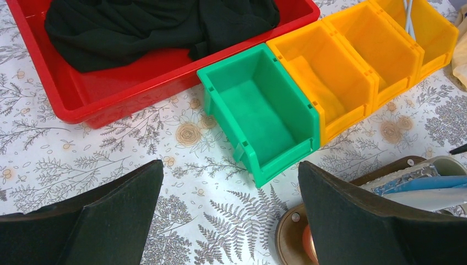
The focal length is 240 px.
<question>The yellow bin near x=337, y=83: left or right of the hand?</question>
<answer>I'd say right.</answer>
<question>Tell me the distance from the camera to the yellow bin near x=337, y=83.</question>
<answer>421 mm or so.</answer>
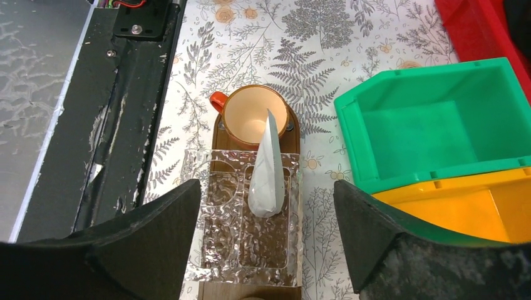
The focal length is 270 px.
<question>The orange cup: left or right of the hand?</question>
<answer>I'd say left.</answer>
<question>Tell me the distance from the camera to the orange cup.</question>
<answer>269 mm or so.</answer>
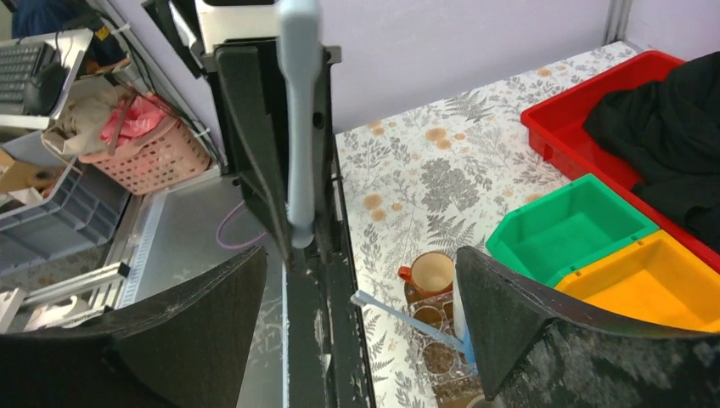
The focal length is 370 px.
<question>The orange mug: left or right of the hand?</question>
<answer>I'd say right.</answer>
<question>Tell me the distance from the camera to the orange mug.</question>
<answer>516 mm or so.</answer>
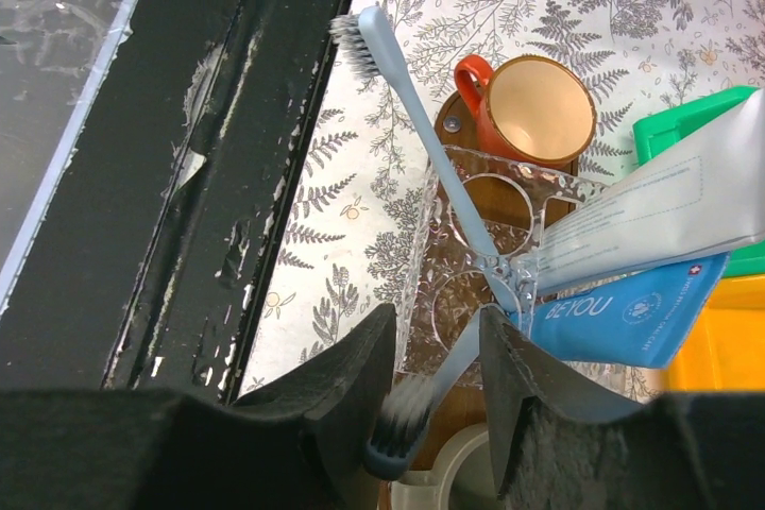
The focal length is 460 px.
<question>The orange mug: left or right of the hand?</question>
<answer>I'd say right.</answer>
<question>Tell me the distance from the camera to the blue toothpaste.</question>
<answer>153 mm or so.</answer>
